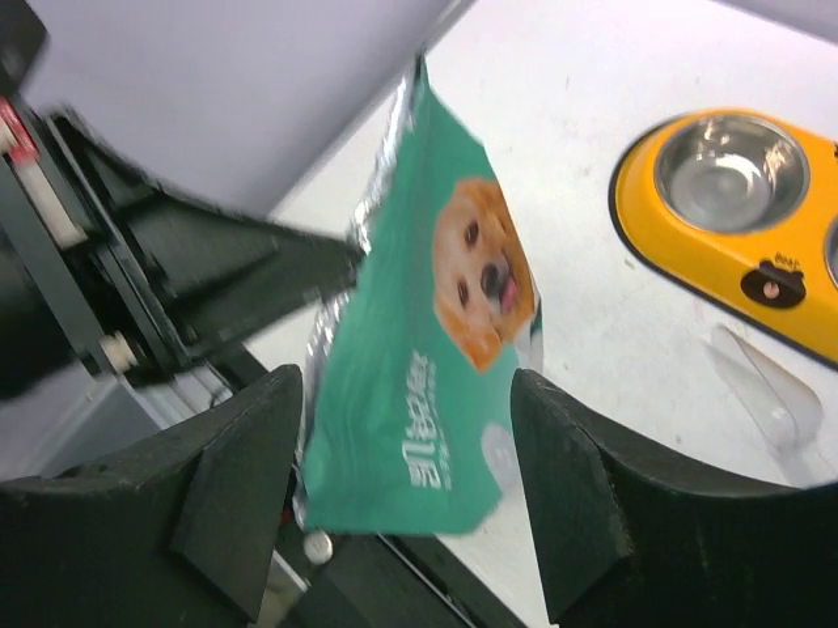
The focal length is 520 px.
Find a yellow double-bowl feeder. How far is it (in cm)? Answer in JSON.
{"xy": [726, 195], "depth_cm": 54.2}
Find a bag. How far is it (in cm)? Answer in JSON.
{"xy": [382, 437], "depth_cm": 20.7}
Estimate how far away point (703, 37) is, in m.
0.617
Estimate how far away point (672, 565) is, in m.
0.059
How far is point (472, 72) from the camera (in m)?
0.683
